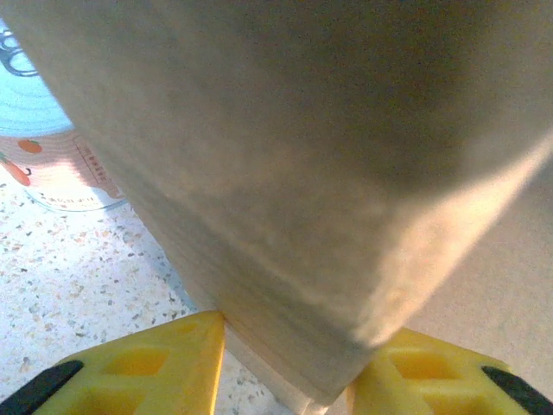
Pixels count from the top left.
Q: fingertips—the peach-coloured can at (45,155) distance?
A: About 116 millimetres
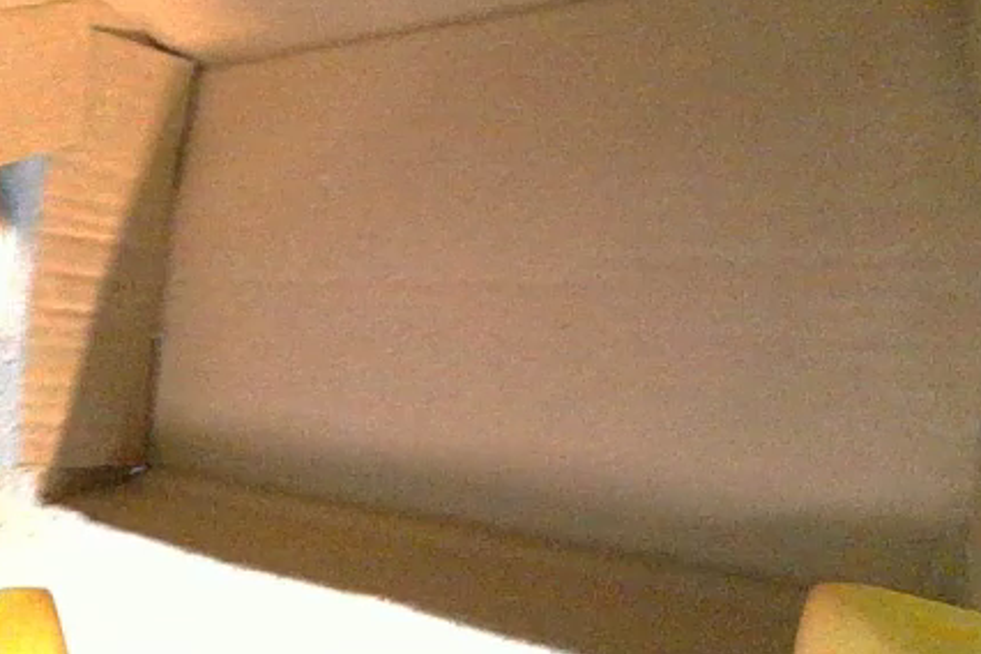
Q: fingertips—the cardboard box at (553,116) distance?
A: About 193 millimetres
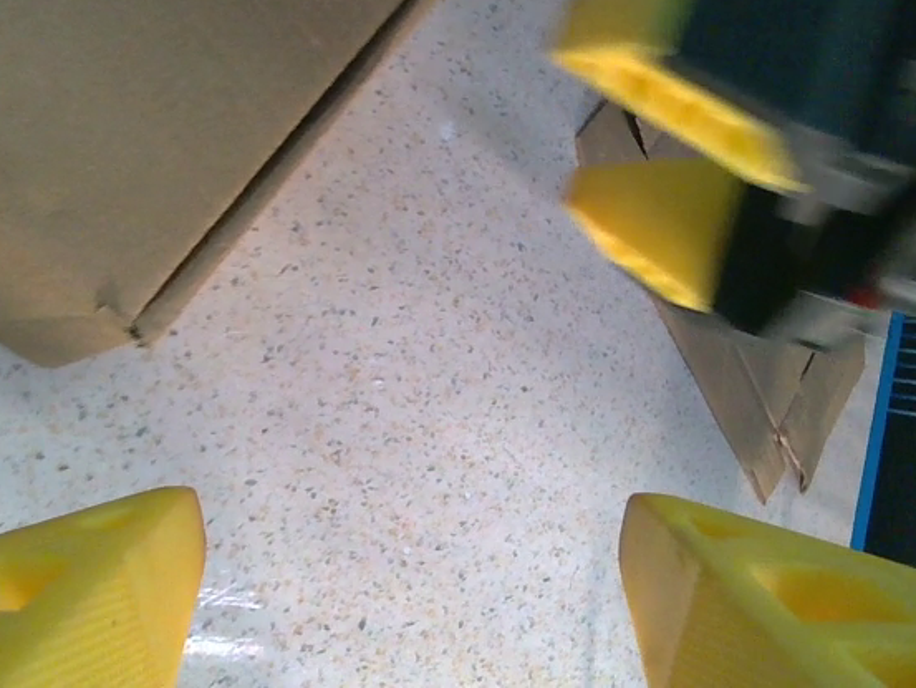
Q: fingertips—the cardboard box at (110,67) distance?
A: About 132 millimetres
